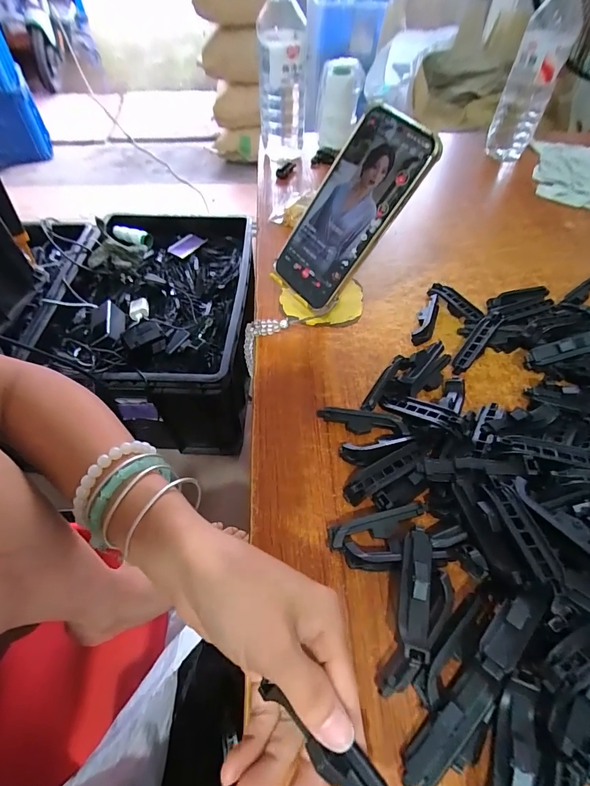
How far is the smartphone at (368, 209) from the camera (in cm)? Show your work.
Opposite edges: (414, 120), (290, 289)
Physical size across the line of sight ≈ 19.1 cm
Apparent size = √((414 - 290)² + (289 - 120)²) = 210 px
Focal length ≈ 380 px
Depth = focal length · physical size / apparent size = 380 · 19.1 / 210 = 34.6 cm
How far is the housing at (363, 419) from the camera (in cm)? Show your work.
Opposite edges: (320, 418), (407, 426)
Physical size across the line of sight ≈ 7.3 cm
Apparent size = √((407 - 320)² + (426 - 418)²) = 87 px
Depth = focal length · physical size / apparent size = 380 · 7.3 / 87 = 31.9 cm
